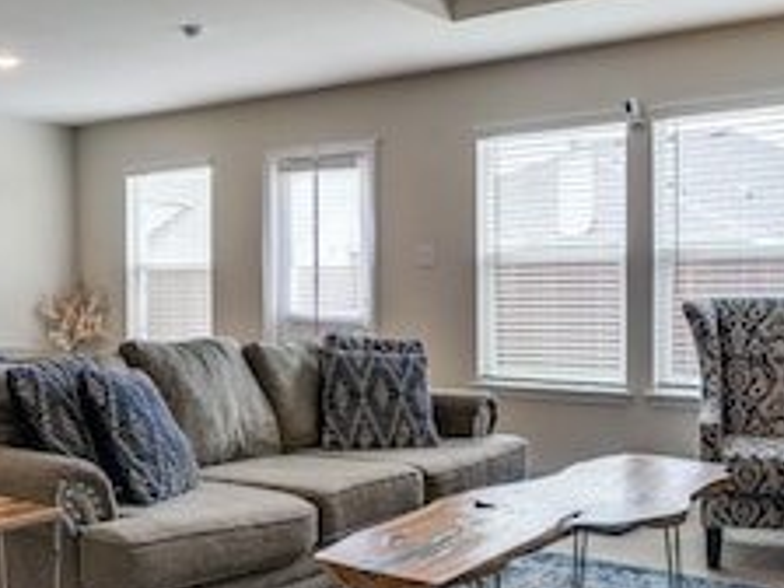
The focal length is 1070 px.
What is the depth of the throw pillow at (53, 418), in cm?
314.8
